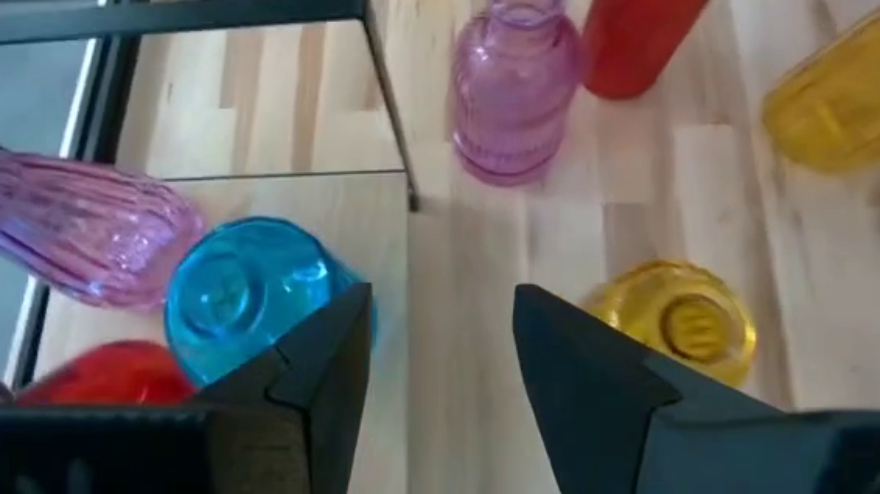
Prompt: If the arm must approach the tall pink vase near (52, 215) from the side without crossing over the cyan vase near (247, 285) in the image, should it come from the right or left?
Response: left

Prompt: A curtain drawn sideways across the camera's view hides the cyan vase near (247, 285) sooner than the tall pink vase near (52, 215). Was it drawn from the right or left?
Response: right

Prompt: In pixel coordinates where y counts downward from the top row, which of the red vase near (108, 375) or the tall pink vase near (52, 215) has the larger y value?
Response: the red vase

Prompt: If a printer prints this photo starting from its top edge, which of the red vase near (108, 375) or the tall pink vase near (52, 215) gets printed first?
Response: the tall pink vase

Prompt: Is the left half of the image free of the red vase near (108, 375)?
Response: no

